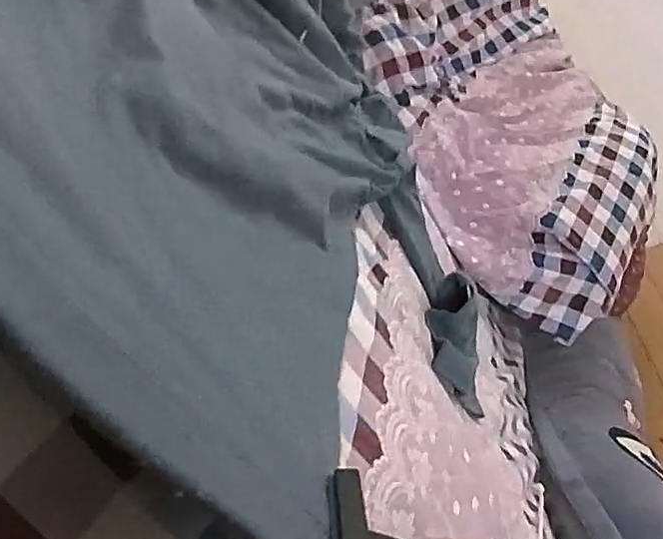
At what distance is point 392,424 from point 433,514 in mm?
53

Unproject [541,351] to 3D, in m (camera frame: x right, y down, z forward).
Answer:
(0.326, 0.123, 0.910)

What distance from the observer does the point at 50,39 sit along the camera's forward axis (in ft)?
0.594

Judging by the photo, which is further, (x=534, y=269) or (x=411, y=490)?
(x=534, y=269)

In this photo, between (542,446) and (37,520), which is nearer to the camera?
(37,520)

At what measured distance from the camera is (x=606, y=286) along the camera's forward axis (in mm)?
826

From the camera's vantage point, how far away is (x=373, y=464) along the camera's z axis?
26.1 centimetres

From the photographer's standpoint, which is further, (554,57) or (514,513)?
(554,57)

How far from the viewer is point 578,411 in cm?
78.8

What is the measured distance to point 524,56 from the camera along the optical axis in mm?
1021

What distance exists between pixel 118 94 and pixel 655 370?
1.209 m

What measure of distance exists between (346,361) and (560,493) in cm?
43.8

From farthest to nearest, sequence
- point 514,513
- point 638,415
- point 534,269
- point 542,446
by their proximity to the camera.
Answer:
1. point 638,415
2. point 534,269
3. point 542,446
4. point 514,513

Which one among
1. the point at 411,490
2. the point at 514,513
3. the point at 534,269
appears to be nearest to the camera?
the point at 411,490

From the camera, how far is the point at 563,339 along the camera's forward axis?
0.849m

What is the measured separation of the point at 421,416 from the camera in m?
0.322

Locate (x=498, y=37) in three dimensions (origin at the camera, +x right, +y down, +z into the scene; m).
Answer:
(0.294, -0.414, 1.008)

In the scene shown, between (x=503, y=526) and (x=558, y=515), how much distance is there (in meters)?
0.234

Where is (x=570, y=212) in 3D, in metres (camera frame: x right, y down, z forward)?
(0.334, -0.085, 0.816)

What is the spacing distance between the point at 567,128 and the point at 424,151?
0.284 metres

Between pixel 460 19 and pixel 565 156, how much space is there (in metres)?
0.293

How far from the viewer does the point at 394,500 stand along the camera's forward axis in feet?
0.866

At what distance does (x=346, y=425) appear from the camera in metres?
0.257
